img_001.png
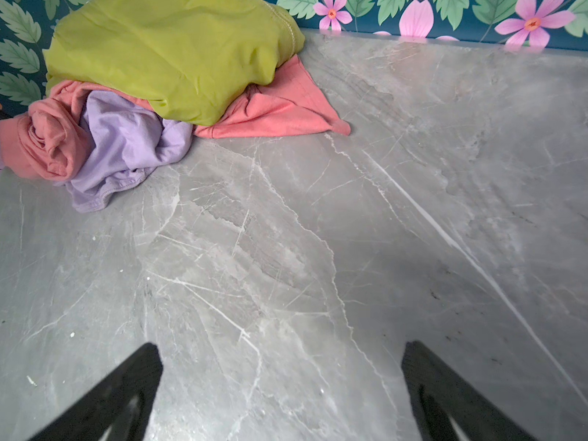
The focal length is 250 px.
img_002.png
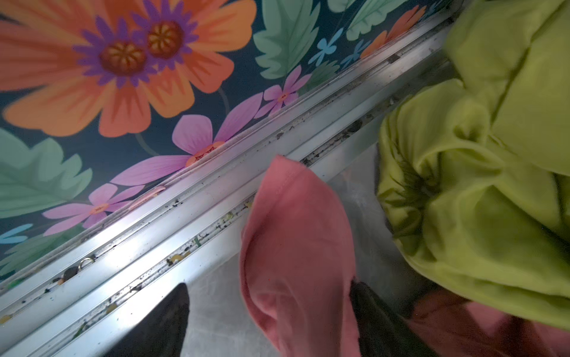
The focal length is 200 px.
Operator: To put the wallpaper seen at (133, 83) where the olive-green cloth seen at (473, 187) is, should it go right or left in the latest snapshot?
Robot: right
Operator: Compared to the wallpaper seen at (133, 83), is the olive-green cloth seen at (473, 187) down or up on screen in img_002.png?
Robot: down
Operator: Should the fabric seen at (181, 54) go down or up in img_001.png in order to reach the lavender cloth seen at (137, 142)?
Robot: down
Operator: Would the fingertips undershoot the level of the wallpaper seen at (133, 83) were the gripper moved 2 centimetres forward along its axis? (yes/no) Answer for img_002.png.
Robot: Yes.
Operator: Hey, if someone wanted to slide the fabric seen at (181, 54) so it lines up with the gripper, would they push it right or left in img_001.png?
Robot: right
